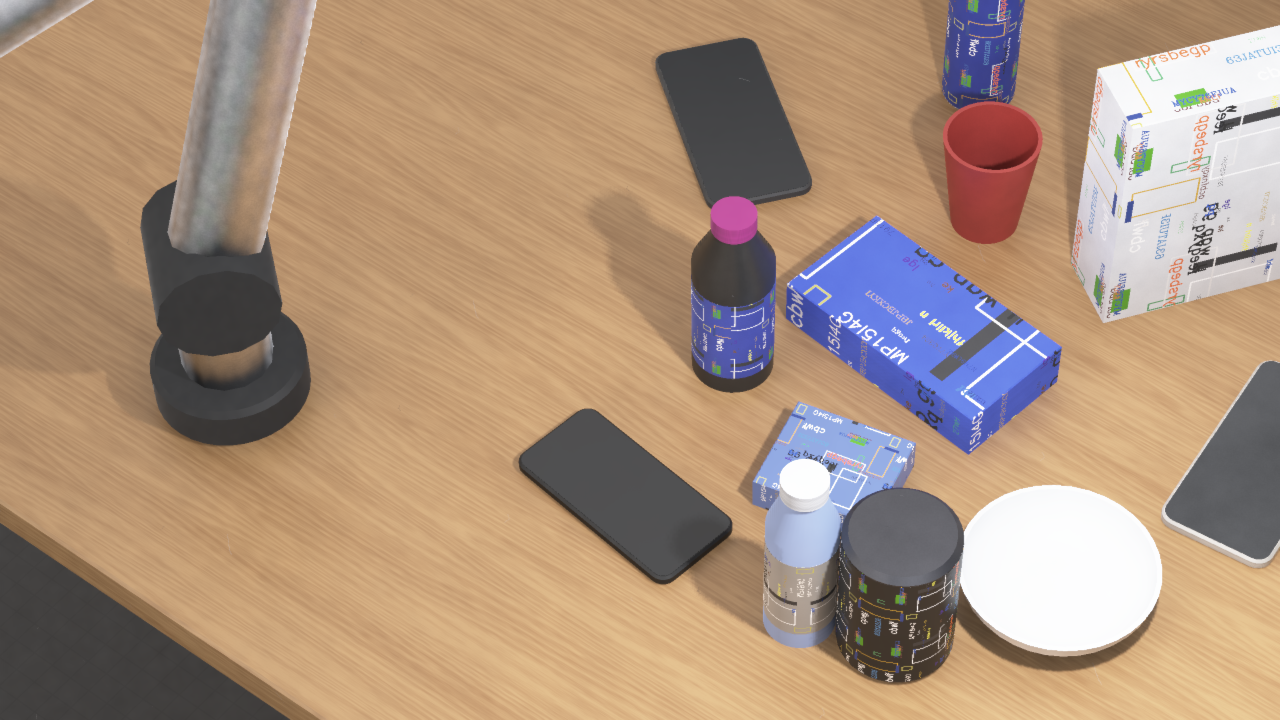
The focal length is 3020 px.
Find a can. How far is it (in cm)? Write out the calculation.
Location: (898, 584)
Edges: (894, 681), (905, 488)
Size in the image = sqrt((905 - 894)^2 + (681 - 488)^2) = 193 px
Actual size: about 12.5 cm
Depth = focal length * actual size / size in the image = 3020 * 12.5 / 193 = 195.6 cm
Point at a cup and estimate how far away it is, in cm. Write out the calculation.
Location: (989, 168)
Edges: (993, 102), (993, 243)
Size in the image = 243 - 102 = 141 px
Actual size: about 9.8 cm
Depth = focal length * actual size / size in the image = 3020 * 9.8 / 141 = 209.9 cm
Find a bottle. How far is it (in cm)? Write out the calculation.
Location: (801, 557)
Edges: (764, 551), (839, 555)
Size in the image = sqrt((839 - 764)^2 + (555 - 551)^2) = 75 px
Actual size: about 4.5 cm
Depth = focal length * actual size / size in the image = 3020 * 4.5 / 75 = 181.2 cm
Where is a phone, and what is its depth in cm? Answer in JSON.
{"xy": [1236, 478], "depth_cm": 196.4}
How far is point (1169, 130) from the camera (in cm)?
192.8
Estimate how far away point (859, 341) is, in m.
2.01
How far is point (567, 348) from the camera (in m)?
2.06
